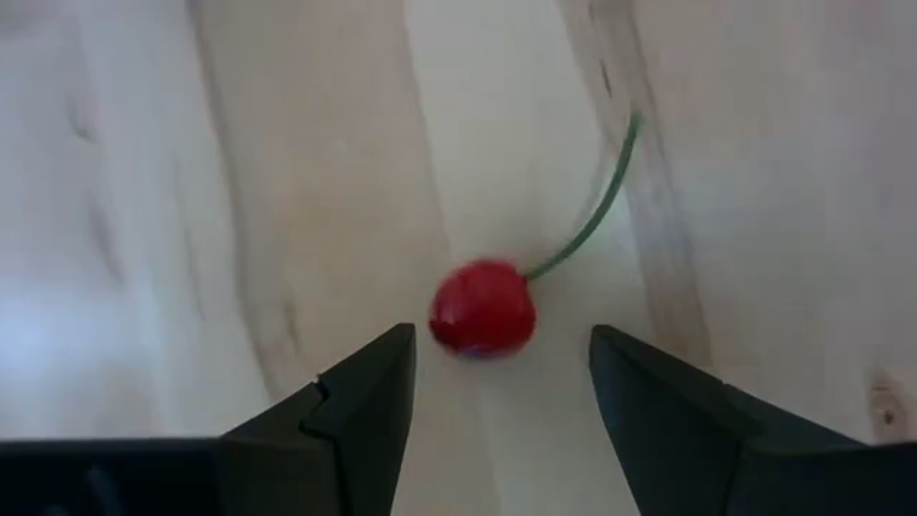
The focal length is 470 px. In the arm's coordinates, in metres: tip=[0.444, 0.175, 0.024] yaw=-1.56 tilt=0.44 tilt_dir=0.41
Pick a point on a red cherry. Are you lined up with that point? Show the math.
Red cherry: at (486, 307)
Where the gripper would land: (505, 343)
Gap right in the image ≈ -0.003 m
Gap up in the image ≈ 0.009 m
Image right, in the arm's axes = (cos(yaw), sin(yaw)) = (cos(-1.56), sin(-1.56)) = (0.011, -1.000)
Image up, in the arm's axes = (-sin(yaw), cos(yaw)) = (1.000, 0.011)
Move = gap right × image right + gap up × image up = -0.003 × (0.011, -1.000) + 0.009 × (1.000, 0.011) = (0.009, 0.003) m
New position = tip + move = (0.444, 0.175) + (0.009, 0.003) = (0.453, 0.178) m
Length of the move = √(0.009² + 0.003²) = 0.009 m
Lined up (within 0.02 m)? 0.009 < 0.02, so yes
